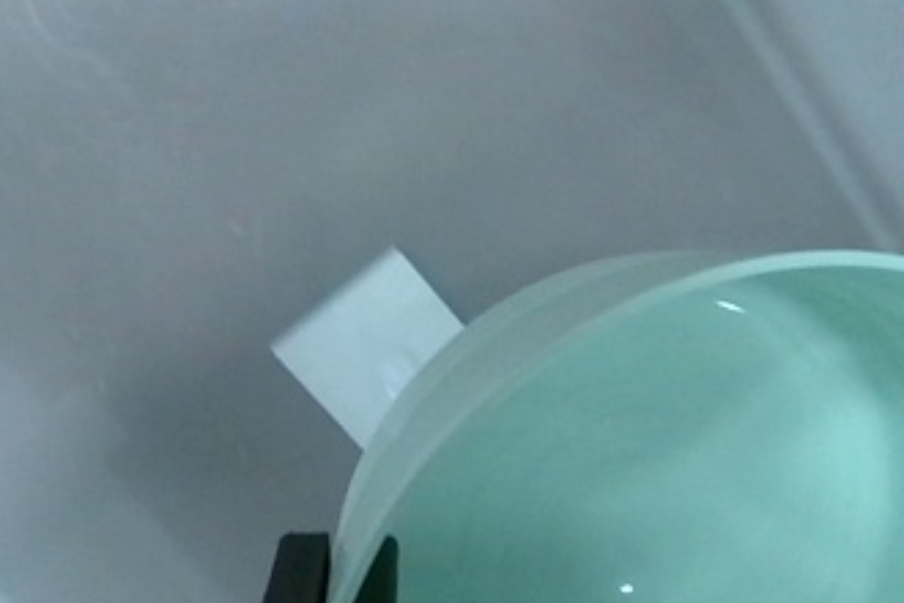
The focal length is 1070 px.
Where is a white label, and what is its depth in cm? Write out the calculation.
Pixel: (371, 338)
Endpoints: (314, 399), (430, 291)
Apparent size = √((430 - 314)² + (399 - 291)²) = 158 px
True size ≈ 3.4 cm
Distance from the camera = focal length × true size / apparent size = 1070 × 3.4 / 158 = 23.0 cm
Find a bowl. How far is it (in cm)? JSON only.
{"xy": [809, 568], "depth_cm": 19.0}
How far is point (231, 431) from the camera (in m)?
0.226
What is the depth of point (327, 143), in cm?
21.0
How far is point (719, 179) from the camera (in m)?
0.219
